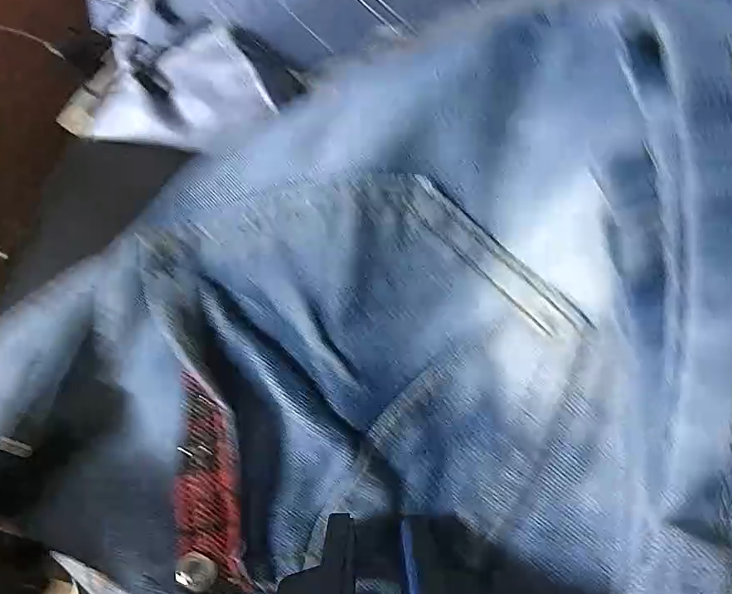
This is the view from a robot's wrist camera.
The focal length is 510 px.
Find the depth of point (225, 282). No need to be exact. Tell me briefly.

The camera is separated from point (225, 282) by 6 inches.

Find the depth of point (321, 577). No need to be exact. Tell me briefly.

The camera is separated from point (321, 577) by 3 inches.

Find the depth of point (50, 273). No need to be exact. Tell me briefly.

The camera is separated from point (50, 273) by 17 inches.

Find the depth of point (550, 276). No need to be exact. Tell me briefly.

The camera is separated from point (550, 276) by 5 inches.

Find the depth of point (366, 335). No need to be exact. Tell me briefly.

The camera is separated from point (366, 335) by 5 inches.

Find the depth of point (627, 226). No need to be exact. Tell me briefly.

The camera is separated from point (627, 226) by 4 inches.

